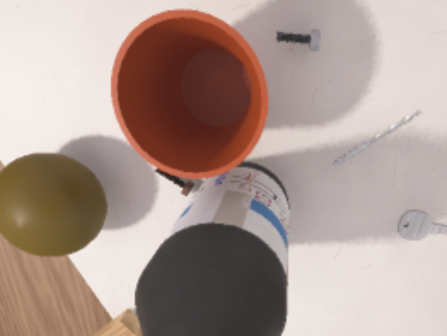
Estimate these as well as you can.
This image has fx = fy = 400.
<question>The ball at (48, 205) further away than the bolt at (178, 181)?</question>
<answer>No</answer>
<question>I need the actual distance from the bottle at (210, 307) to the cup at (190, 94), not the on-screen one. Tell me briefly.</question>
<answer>Taking depth into account, the bottle at (210, 307) and the cup at (190, 94) are 166 mm apart.</answer>
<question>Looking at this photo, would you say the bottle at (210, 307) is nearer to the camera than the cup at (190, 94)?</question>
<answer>Yes</answer>
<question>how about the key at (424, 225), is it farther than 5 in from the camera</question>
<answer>Yes</answer>
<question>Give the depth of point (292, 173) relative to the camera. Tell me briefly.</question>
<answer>The z-distance from the camera to point (292, 173) is 276 mm.</answer>
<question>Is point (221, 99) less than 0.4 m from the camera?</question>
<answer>Yes</answer>
